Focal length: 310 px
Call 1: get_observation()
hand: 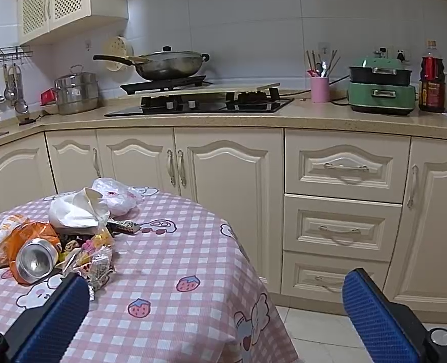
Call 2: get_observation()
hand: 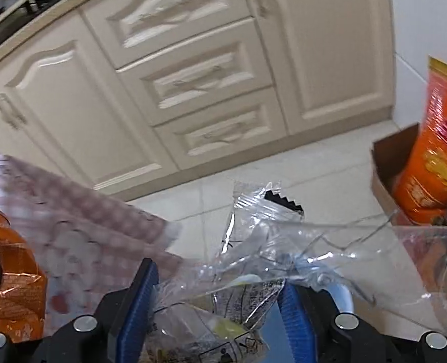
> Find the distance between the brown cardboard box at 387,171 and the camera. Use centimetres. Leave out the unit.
83.3
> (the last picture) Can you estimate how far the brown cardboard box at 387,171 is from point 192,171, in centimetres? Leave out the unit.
67.2
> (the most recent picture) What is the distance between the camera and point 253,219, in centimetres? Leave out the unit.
11.3
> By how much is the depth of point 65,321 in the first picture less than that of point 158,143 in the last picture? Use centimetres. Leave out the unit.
94.2
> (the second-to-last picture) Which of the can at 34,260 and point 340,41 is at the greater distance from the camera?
point 340,41
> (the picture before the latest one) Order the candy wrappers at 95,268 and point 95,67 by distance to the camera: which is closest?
candy wrappers at 95,268
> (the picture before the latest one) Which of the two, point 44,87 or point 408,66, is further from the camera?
point 44,87
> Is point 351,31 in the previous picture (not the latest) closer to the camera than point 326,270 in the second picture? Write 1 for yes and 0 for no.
0
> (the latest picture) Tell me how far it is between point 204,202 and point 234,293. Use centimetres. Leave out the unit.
101.8
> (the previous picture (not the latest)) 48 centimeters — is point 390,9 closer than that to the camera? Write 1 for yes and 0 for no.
0
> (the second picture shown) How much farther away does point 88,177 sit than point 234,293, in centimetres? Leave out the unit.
100.2
